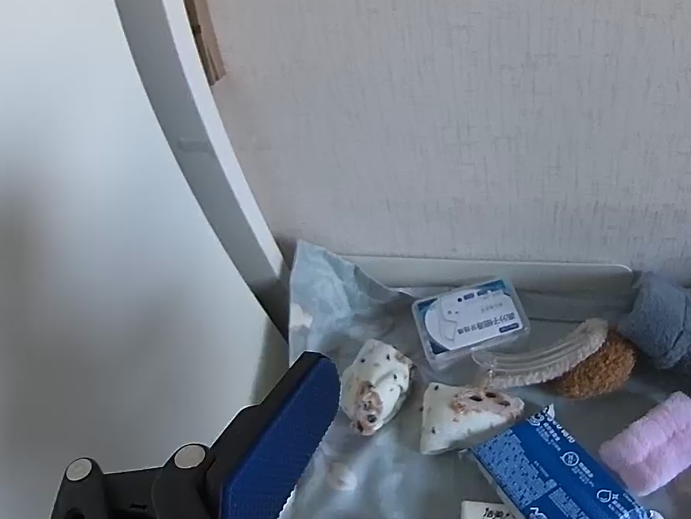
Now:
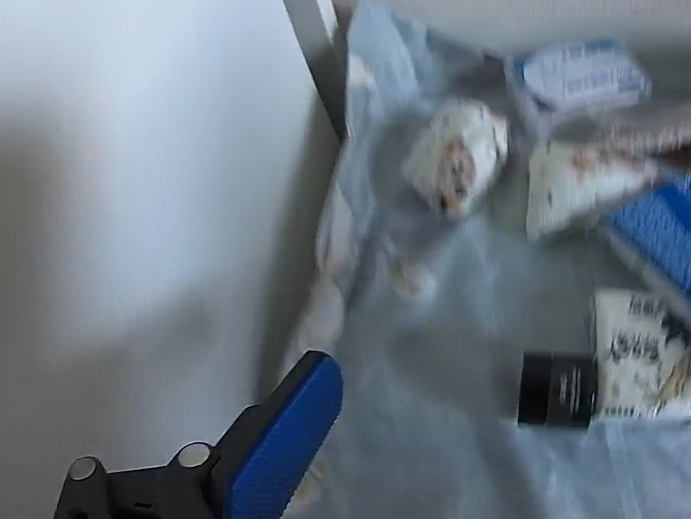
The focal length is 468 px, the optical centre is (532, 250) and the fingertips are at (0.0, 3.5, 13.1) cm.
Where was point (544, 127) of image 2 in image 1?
[436, 368]
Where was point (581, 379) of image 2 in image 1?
out of view
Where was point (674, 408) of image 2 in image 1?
out of view
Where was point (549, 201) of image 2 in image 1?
[433, 432]
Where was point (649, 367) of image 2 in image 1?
out of view
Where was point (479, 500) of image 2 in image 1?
out of view
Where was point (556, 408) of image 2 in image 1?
out of view
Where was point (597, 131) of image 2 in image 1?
[478, 371]
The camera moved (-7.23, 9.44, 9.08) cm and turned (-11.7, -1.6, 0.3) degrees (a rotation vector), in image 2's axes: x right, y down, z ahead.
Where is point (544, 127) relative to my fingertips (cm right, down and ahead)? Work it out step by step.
Match in image 1: (436, 368)
Lens distortion: small
Without the rotation = (436, 368) rotated by (11.7, 1.6, -0.3) degrees = (453, 270)
Parallax in y = 270 - 127 = 143 px
Pixels from centre = 270 - 250 = 20 px
Depth = (focal length * move down - pixels from centre * move ahead) / parallax = (468 * 9.44 - 20 * 9.08) / 143 = (4417.92 - 181.6) / 143 = 4236.32 / 143 = 29.6 cm
Right of the camera: about 0.8 cm
Down from the camera: about -8.0 cm
Offset = (right, down, depth) - fingertips = (0.8, -8.0, 29.6) - (0.0, 3.5, 13.1) = (0.8, -11.5, 16.5) cm
Would the fingertips close on that exact spot? no
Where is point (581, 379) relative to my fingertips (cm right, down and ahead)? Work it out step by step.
Match in image 1: out of view, so can't triangulate
Depth by eye: about 21.1 cm
Right of the camera: about 2.3 cm
Down from the camera: about 6.0 cm
Offset = (right, down, depth) - fingertips = (2.3, 6.0, 21.1) - (0.0, 3.5, 13.1) = (2.3, 2.5, 8.0) cm
Would the fingertips close on that exact spot? no
